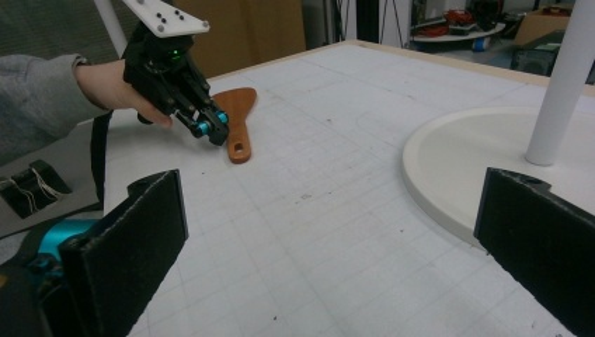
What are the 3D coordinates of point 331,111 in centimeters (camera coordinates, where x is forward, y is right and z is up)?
(39.6, 4.5, 7.3)

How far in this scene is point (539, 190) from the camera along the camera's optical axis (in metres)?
0.08

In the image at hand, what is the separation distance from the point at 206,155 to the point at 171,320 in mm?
198

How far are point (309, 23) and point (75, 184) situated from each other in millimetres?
1850

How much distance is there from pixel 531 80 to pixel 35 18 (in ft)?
9.09

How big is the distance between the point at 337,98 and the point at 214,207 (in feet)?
0.81

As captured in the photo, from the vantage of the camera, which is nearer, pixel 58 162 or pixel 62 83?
pixel 62 83

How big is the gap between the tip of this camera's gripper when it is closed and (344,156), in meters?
0.20

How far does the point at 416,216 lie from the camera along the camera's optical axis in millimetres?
222

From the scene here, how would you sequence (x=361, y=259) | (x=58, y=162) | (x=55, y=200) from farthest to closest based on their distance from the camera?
(x=58, y=162) > (x=55, y=200) > (x=361, y=259)

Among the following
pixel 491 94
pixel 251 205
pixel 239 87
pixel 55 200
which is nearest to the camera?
pixel 251 205

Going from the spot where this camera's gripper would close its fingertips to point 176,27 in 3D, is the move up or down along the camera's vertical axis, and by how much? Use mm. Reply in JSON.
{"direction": "up", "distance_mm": 141}

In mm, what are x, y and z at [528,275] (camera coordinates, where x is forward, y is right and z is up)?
(78, 60, -28)

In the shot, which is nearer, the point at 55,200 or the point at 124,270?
the point at 124,270

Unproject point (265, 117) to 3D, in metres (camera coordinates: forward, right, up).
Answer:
(0.412, -0.042, 0.068)

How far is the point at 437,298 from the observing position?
169 millimetres

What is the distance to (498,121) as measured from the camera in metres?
0.30

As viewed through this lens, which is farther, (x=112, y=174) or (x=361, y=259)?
(x=112, y=174)

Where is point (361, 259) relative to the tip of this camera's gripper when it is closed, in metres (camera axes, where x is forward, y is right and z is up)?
(0.086, 0.033, -0.053)

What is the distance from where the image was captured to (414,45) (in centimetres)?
271.8

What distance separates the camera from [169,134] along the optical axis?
0.41 meters

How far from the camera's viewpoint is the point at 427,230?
0.21 meters

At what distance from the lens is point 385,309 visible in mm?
168

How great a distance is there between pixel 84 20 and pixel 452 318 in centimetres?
276.0

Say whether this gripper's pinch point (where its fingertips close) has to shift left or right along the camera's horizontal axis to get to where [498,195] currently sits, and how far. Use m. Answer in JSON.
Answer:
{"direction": "right", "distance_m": 0.049}

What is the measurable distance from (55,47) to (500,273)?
282.5 cm

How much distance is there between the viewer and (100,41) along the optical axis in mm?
2219
